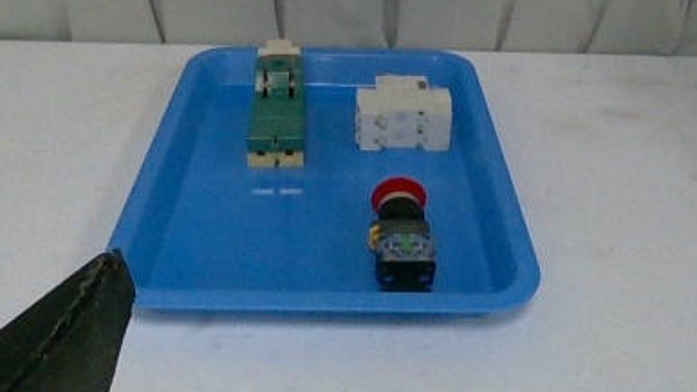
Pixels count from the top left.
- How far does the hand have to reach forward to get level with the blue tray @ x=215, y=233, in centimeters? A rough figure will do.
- About 31 centimeters.
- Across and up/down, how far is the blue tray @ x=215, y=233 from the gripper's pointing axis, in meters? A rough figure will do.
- The in-plane displacement from the gripper axis to the blue tray @ x=215, y=233 amounts to 0.10 meters left and 0.25 meters down.
